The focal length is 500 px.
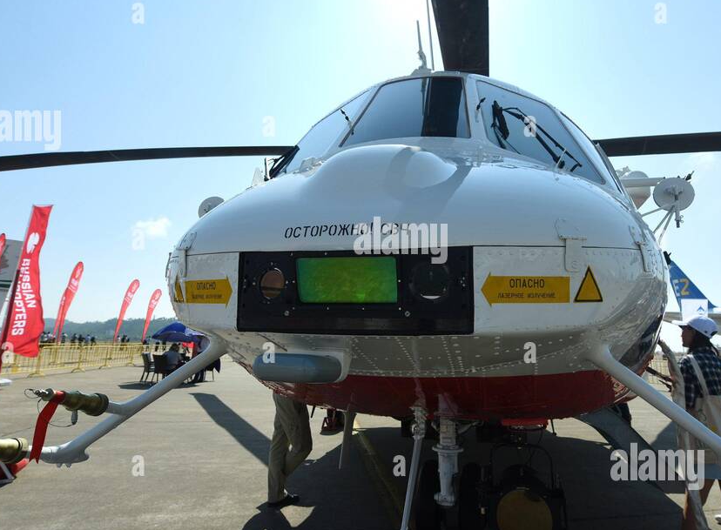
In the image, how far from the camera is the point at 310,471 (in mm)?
5957

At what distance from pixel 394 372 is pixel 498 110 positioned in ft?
6.43

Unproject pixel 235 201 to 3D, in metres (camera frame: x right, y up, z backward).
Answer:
(-0.60, 0.31, -2.50)

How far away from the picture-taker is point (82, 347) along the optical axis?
947 inches

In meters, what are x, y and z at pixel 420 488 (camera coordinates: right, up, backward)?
(0.45, -1.65, -3.58)

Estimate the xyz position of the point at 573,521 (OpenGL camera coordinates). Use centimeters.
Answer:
(186, -224, -413)

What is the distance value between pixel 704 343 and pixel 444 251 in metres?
2.98

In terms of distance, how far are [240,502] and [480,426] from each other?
2392 mm

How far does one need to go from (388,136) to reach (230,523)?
3.39 metres

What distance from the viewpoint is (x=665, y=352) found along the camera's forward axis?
328 centimetres

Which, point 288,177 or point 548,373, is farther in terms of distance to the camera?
point 288,177

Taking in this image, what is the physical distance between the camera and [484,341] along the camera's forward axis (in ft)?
6.11

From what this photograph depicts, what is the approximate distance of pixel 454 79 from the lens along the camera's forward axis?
11.2 feet

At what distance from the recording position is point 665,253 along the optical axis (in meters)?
3.79

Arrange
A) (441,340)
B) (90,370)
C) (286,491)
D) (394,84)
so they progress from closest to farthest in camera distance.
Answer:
(441,340) < (394,84) < (286,491) < (90,370)

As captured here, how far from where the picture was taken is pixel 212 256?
230 cm

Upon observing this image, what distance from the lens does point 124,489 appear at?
5132 mm

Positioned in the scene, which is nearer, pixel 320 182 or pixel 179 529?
pixel 320 182

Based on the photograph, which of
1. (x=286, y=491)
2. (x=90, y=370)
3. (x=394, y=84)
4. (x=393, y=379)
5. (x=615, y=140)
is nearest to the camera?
(x=393, y=379)

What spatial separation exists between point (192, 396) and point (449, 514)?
11042 mm

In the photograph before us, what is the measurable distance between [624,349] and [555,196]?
85cm

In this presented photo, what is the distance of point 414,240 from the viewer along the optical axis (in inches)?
72.2

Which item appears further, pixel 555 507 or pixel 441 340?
pixel 555 507
